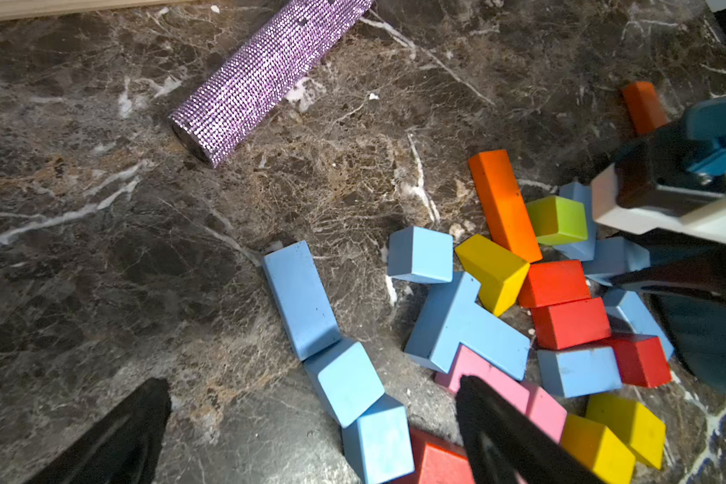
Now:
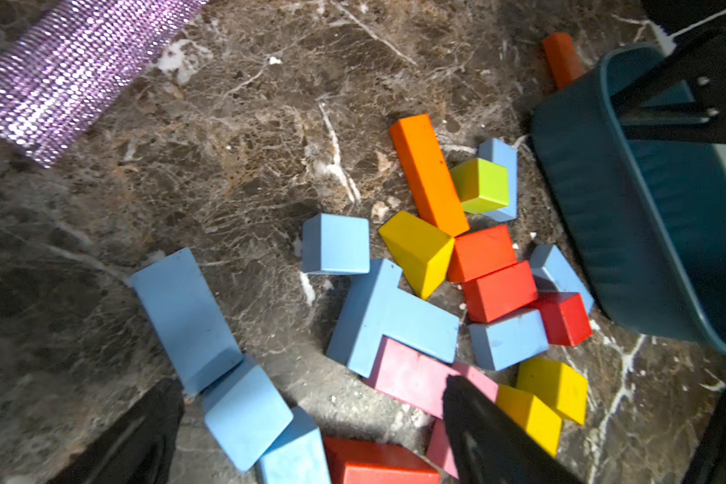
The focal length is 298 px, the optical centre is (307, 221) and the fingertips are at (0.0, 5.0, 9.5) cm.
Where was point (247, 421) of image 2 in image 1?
[350, 385]
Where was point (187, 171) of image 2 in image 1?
[302, 180]
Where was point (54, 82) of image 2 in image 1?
[233, 106]
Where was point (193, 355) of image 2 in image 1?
[305, 327]
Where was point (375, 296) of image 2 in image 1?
[455, 305]
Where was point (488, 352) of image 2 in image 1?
[557, 378]
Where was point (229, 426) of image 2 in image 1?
[335, 386]
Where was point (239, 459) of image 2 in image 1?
[342, 414]
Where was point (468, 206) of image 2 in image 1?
[545, 238]
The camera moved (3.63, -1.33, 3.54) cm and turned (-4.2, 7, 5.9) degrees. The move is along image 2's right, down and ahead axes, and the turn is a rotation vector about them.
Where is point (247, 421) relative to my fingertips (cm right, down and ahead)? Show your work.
In image 1: (350, 385)
Lens distortion: small
Corrected for the turn = (350, 385) rotated by (4.2, -7, -5.9) degrees = (327, 353)
Shift in x = 327 - 247 = 80 px
Pixels from centre = 327 - 307 = 20 px
Depth = (focal length · move right - pixels from centre · move ahead) / shift = (298 · 3.63 - 20 · 3.54) / 80 = (1081.74 - 70.8) / 80 = 1010.94 / 80 = 12.6 cm
Right of the camera ≈ -2.5 cm
Down from the camera ≈ 8.0 cm
From the fingertips = (right, down, depth) - fingertips = (-2.5, 8.0, 12.6) - (0.0, 5.0, 9.5) = (-2.5, 3.0, 3.1) cm
Would closing now pinch that exact spot? no
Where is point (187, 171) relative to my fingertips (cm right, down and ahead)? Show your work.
In image 1: (302, 180)
Lens distortion: small
Corrected for the turn = (302, 180) rotated by (4.2, -7, -5.9) degrees = (260, 160)
Shift in x = 260 - 187 = 73 px
Pixels from centre = 260 - 307 = -47 px
Depth = (focal length · move right - pixels from centre · move ahead) / shift = (298 · 3.63 - (-47) · 3.54) / 73 = (1081.74 - (-166.38)) / 73 = 1248.12 / 73 = 17.1 cm
Right of the camera ≈ -6.9 cm
Down from the camera ≈ -2.7 cm
From the fingertips = (right, down, depth) - fingertips = (-6.9, -2.7, 17.1) - (0.0, 5.0, 9.5) = (-6.9, -7.7, 7.6) cm
Would closing now pinch that exact spot? no
